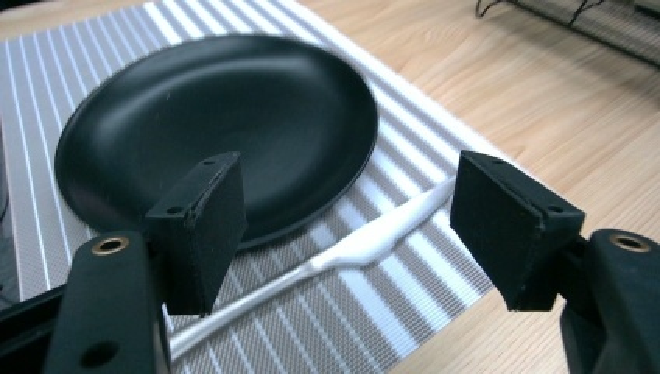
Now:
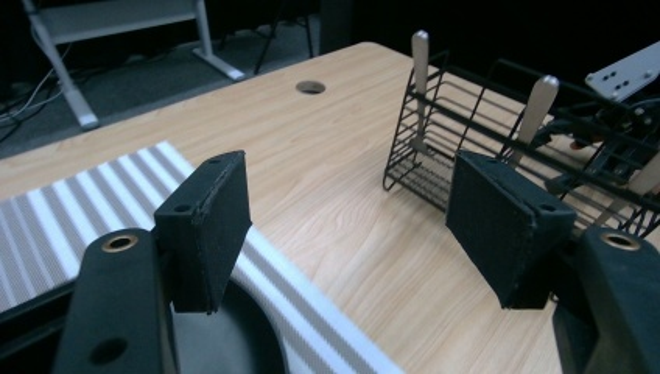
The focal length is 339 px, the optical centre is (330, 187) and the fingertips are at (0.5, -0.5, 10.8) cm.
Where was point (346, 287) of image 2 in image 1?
[431, 81]
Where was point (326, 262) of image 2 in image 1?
[411, 63]
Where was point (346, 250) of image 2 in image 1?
[433, 56]
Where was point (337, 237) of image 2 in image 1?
[424, 47]
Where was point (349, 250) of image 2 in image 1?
[436, 56]
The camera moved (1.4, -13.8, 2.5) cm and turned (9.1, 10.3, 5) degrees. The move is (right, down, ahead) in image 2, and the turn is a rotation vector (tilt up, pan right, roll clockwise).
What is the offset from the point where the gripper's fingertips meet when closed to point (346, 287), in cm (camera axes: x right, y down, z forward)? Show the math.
Same point in image 1: (431, 81)
Lens distortion: small
Without the rotation = (431, 81) rotated by (-9.1, -10.3, -5) degrees = (358, 135)
Parallax in y = 135 - 287 = -152 px
Pixels from centre = 135 - 187 = -52 px
Depth = (focal length · move down - pixels from centre · move ahead) / parallax = (339 · (-13.8) - (-52) · 2.5) / (-152) = (-4678.2 - (-130)) / (-152) = -4548.2 / (-152) = 29.9 cm
Right of the camera = (x - centre x) · depth / focal length = (346 - 330) · 29.9 / 339 = 1.4 cm
Down from the camera = (y - centre y) · depth / focal length = (287 - 187) · 29.9 / 339 = 8.8 cm
From the fingertips = (right, down, depth) - fingertips = (1.4, 8.8, 29.9) - (0.5, -0.5, 10.8) = (0.9, 9.3, 19.1) cm
If I closed now, would that point be between the fingertips? no
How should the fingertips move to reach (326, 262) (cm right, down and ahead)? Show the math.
Same point in image 1: (411, 63)
Lens distortion: small
Without the rotation = (411, 63) rotated by (-9.1, -10.3, -5) degrees = (338, 120)
Parallax in y = 120 - 262 = -142 px
Pixels from centre = 120 - 187 = -67 px
Depth = (focal length · move down - pixels from centre · move ahead) / parallax = (339 · (-13.8) - (-67) · 2.5) / (-142) = (-4678.2 - (-167.5)) / (-142) = -4510.7 / (-142) = 31.8 cm
Right of the camera = (x - centre x) · depth / focal length = (326 - 330) · 31.8 / 339 = -0.4 cm
Down from the camera = (y - centre y) · depth / focal length = (262 - 187) · 31.8 / 339 = 7.0 cm
From the fingertips = (right, down, depth) - fingertips = (-0.4, 7.0, 31.8) - (0.5, -0.5, 10.8) = (-0.9, 7.5, 21.0) cm
If I closed now, would that point be between the fingertips? no
